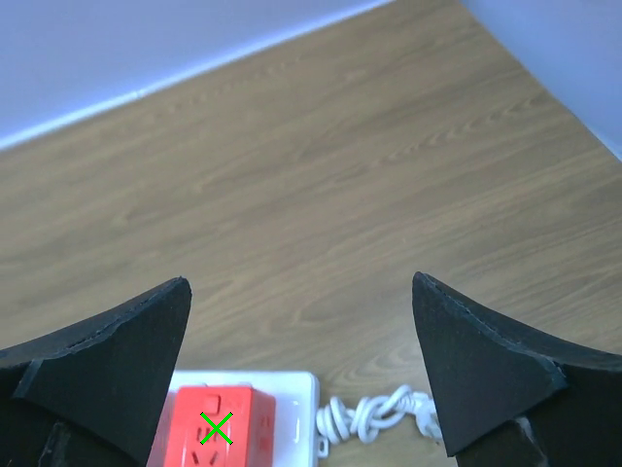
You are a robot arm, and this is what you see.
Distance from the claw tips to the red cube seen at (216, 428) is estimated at 16.8 cm.
